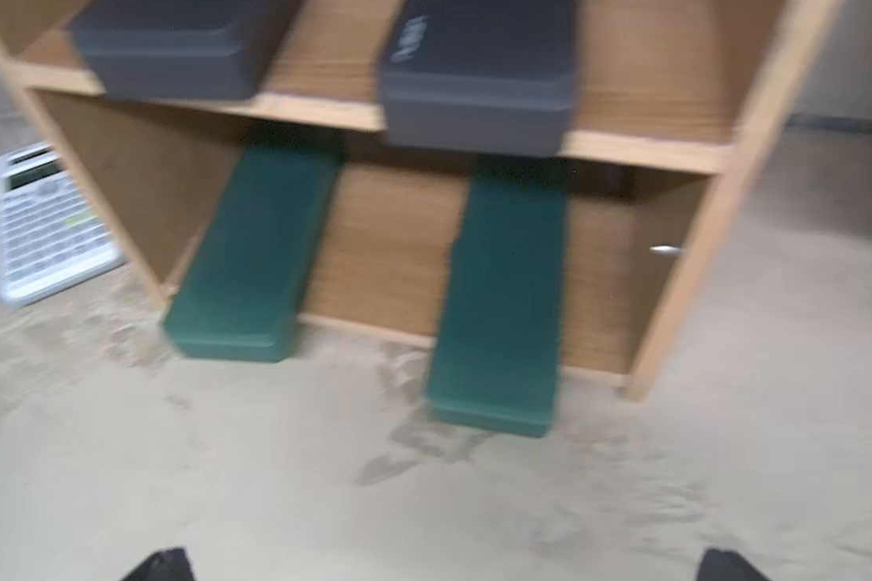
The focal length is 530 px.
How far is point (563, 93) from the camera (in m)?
0.172
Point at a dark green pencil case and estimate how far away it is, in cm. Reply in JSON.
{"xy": [503, 295], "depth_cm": 31.7}
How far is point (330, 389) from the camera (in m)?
0.336
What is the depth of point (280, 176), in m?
0.388
